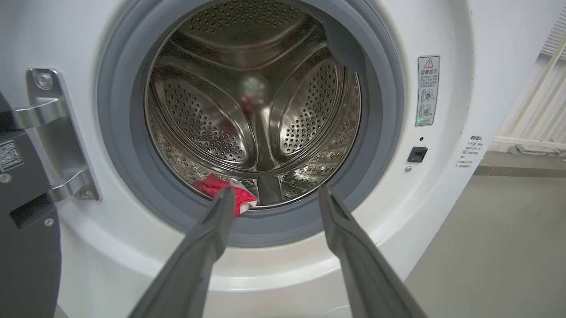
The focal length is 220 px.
[request] Which of pixel <414, 42> or pixel <470, 206> is the shorter distance from the camera? Format: JSON
[reply] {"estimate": "pixel <414, 42>"}
[request] Which sits further from the lens, pixel <516, 136> or pixel <149, 135>? Format: JSON
[reply] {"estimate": "pixel <516, 136>"}
[request] please estimate depth for pixel <93, 132>
(in meters) A rough figure will do. Format: JSON
[reply] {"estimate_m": 0.21}
[request] Of pixel <369, 108> and pixel <429, 26>, which is a longer way from the camera? Format: JSON
[reply] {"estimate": "pixel <369, 108>"}
[request] How far does pixel <414, 42> sit from pixel <429, 26>, in meters? A rough figure will do. Format: JSON
[reply] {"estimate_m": 0.02}
